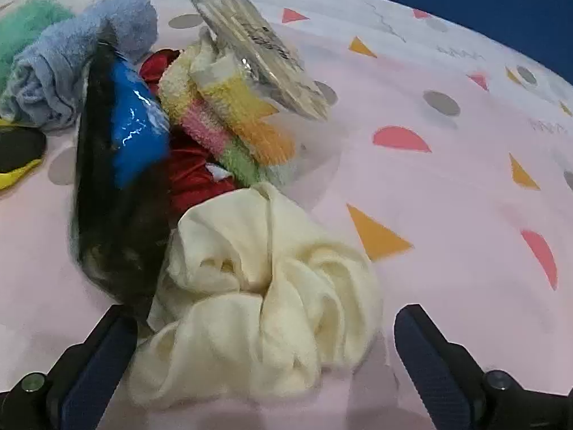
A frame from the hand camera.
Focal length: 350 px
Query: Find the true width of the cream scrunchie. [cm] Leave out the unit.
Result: 7.6
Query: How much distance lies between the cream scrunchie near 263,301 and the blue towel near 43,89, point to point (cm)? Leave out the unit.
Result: 15.1
